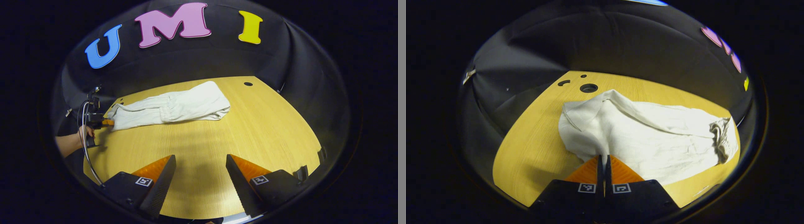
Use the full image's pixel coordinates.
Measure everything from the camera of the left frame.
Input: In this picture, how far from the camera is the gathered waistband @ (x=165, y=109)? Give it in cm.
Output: 37 centimeters
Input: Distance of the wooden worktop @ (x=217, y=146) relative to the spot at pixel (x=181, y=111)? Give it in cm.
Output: 18 centimeters
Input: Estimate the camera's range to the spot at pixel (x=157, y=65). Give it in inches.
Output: 19 inches
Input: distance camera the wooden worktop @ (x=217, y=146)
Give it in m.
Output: 0.27 meters
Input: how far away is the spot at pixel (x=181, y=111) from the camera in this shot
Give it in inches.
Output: 14 inches
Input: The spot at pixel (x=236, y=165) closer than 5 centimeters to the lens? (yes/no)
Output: no
